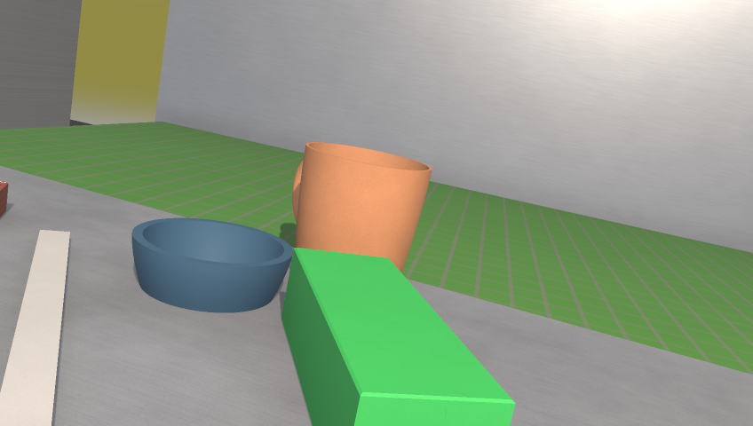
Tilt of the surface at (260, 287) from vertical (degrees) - 14 degrees
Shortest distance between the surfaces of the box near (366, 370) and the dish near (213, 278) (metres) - 0.01 meters
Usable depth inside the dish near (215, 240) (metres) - 0.02 meters
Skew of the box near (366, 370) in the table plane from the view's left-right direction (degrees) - 75 degrees
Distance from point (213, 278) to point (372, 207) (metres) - 0.09 meters
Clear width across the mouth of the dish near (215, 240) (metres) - 0.07 meters
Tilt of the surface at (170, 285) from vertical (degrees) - 15 degrees
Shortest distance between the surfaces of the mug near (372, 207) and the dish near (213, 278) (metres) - 0.01 meters
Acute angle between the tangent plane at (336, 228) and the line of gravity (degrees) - 5 degrees
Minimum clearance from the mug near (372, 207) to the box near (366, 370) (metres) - 0.03 meters
